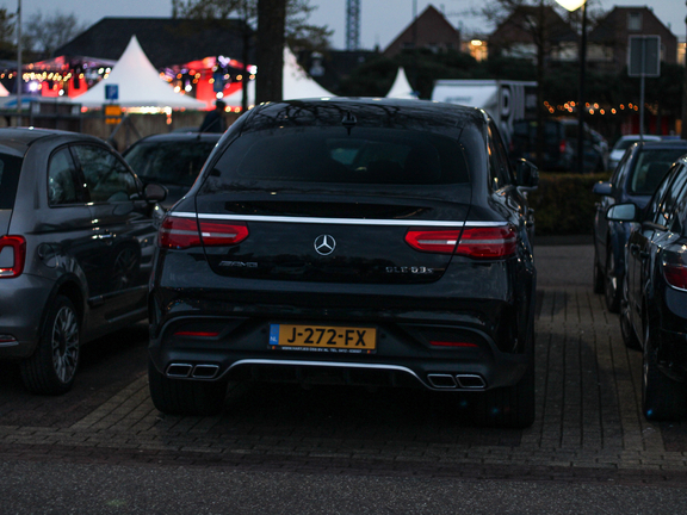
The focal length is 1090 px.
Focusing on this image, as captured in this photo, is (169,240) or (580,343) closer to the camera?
(169,240)

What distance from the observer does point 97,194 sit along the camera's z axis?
7396 millimetres

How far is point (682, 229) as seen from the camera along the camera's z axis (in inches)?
219

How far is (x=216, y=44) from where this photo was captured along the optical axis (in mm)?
66713

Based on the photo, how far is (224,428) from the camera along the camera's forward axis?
570cm

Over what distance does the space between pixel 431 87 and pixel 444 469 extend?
67.4 metres

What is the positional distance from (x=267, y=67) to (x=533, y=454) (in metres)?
11.4

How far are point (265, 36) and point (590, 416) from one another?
1082 centimetres

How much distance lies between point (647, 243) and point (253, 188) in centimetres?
248

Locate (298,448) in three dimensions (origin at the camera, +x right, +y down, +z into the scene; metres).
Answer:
(-0.22, 0.93, 5.31)

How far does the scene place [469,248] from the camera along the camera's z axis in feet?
16.2

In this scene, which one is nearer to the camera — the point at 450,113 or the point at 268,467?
the point at 268,467

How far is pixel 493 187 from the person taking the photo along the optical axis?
217 inches

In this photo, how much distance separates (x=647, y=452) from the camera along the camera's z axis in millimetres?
5273

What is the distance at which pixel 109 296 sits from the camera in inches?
288

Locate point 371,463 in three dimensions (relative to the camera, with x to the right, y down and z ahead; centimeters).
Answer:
(13, 95, 507)

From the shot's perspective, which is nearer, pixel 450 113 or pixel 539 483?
pixel 539 483

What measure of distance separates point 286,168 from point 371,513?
1905 millimetres

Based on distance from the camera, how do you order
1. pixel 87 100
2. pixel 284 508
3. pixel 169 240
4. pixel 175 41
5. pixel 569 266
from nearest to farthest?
pixel 284 508 < pixel 169 240 < pixel 569 266 < pixel 87 100 < pixel 175 41

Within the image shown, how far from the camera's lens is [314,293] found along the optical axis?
4997 mm

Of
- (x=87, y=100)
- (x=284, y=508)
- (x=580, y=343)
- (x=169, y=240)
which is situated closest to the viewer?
(x=284, y=508)

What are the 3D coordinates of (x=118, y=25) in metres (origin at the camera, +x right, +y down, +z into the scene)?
(-15.35, -15.84, 74.74)

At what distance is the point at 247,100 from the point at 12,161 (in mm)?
25408
